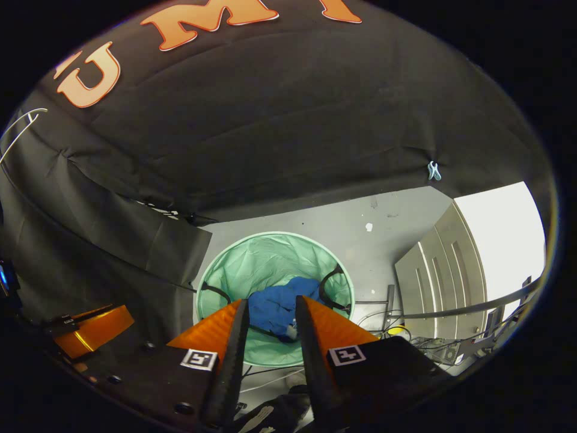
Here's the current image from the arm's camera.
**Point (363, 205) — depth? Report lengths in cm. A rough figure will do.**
About 105 centimeters from the camera.

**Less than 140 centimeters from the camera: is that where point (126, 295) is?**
Yes.

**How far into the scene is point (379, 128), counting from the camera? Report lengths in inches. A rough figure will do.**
That's 28 inches.

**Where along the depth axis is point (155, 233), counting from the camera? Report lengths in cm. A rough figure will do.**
Maybe 86 centimeters.

